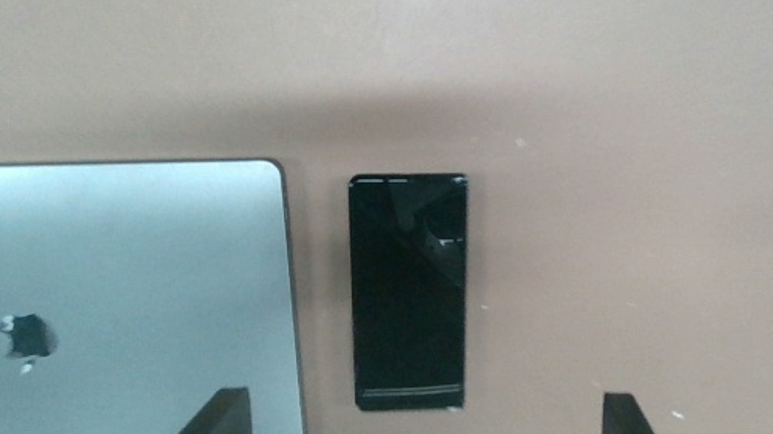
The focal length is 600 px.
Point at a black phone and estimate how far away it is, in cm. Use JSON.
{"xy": [405, 217], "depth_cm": 36.4}
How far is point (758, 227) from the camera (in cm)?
39.7
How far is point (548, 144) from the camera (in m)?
0.368
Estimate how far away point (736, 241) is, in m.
0.398
